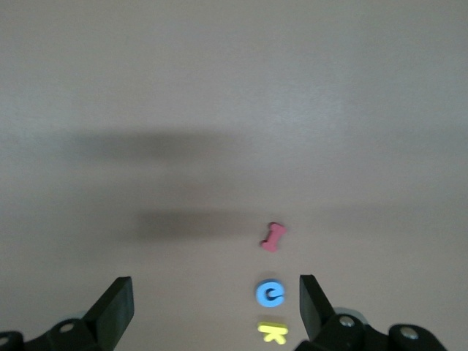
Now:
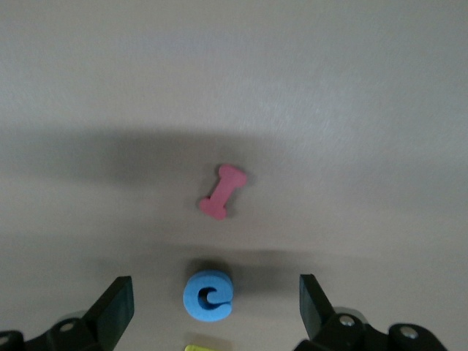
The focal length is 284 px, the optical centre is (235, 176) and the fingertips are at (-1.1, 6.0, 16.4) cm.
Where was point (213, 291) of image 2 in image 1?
[273, 290]
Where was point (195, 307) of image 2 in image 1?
[263, 300]
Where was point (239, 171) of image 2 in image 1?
[282, 226]
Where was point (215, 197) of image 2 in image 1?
[270, 241]
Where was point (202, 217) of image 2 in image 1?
[263, 251]
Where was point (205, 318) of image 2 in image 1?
[269, 305]
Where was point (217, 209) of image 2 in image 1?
[272, 247]
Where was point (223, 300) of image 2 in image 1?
[279, 294]
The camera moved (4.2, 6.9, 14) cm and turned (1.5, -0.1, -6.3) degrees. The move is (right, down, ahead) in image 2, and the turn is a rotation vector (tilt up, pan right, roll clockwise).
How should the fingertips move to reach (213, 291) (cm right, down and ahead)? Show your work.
Match in image 1: (273, 290)
Lens distortion: small
With the camera's turn undone = (273, 290) rotated by (-1.5, 0.1, 6.3) degrees = (261, 302)
Shift in x = 261 - 213 = 48 px
Pixels from centre = 261 - 235 = 26 px
Depth = (focal length × move right - pixels from centre × move ahead) / shift = (284 × 4.2 - 26 × 14) / 48 = (1192.8 - 364) / 48 = 828.8 / 48 = 17.3 cm
Right of the camera = (x - centre x) × depth / focal length = (213 - 235) × 17.3 / 284 = -1.3 cm
Down from the camera = (y - centre y) × depth / focal length = (291 - 176) × 17.3 / 284 = 7.0 cm
Offset = (right, down, depth) - fingertips = (-1.3, 7.0, 17.3) - (-1.1, 6.0, 16.4) = (-0.2, 1.0, 0.9) cm
Between the fingers? maybe
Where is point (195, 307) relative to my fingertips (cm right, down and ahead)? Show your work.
Match in image 1: (263, 300)
Lens distortion: small
With the camera's turn undone = (263, 300) rotated by (-1.5, 0.1, 6.3) degrees = (249, 311)
Shift in x = 249 - 195 = 54 px
Pixels from centre = 249 - 235 = 14 px
Depth = (focal length × move right - pixels from centre × move ahead) / shift = (284 × 4.2 - 14 × 14) / 54 = (1192.8 - 196) / 54 = 996.8 / 54 = 18.5 cm
Right of the camera = (x - centre x) × depth / focal length = (195 - 235) × 18.5 / 284 = -2.6 cm
Down from the camera = (y - centre y) × depth / focal length = (307 - 176) × 18.5 / 284 = 8.5 cm
Offset = (right, down, depth) - fingertips = (-2.6, 8.5, 18.5) - (-1.1, 6.0, 16.4) = (-1.5, 2.5, 2.1) cm
Between the fingers? no
